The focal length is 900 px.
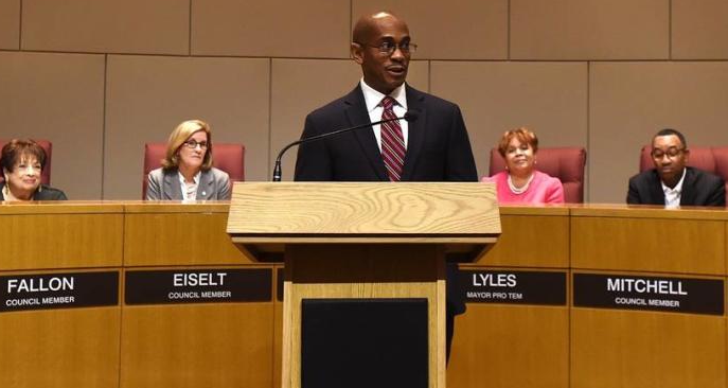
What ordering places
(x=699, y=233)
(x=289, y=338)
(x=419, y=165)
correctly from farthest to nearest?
(x=699, y=233) → (x=419, y=165) → (x=289, y=338)

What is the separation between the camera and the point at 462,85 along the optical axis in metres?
6.04

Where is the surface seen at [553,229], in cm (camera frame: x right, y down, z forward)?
(70, 13, 331)

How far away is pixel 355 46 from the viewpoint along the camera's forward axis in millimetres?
2605

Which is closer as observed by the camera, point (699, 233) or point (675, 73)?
point (699, 233)

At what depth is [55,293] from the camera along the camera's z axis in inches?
123

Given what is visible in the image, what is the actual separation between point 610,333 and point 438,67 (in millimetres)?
3172

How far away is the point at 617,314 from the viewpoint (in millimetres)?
3201

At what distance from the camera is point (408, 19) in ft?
19.9

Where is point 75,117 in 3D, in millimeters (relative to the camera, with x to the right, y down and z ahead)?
(-1875, -499, 5947)

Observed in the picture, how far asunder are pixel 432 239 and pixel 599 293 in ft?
4.99

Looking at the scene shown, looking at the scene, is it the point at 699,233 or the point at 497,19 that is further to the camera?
the point at 497,19

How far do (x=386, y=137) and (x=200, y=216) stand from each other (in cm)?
99

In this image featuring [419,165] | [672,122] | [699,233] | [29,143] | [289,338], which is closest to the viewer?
[289,338]

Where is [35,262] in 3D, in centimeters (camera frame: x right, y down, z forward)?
(-112, 23, 310)

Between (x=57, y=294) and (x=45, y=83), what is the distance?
315 centimetres

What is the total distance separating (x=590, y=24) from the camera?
598 cm

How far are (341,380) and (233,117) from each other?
13.7 ft

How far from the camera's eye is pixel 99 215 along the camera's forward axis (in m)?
3.21

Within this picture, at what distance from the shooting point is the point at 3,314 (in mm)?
3034

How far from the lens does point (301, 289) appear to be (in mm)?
2073

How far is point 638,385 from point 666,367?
0.39 ft
